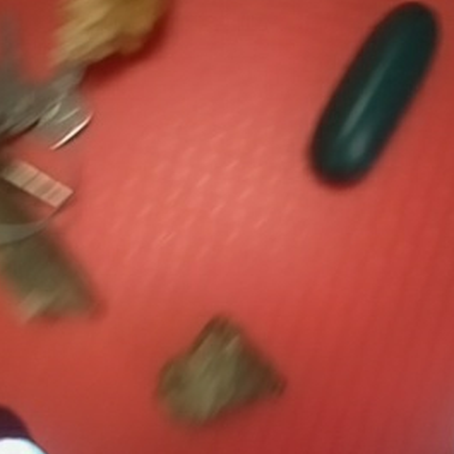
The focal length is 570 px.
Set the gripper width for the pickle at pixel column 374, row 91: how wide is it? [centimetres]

About 2.8 centimetres.

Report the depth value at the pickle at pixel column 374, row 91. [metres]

Around 0.214 metres.

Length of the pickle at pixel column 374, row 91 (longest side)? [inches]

Around 3.1 inches, longest side.

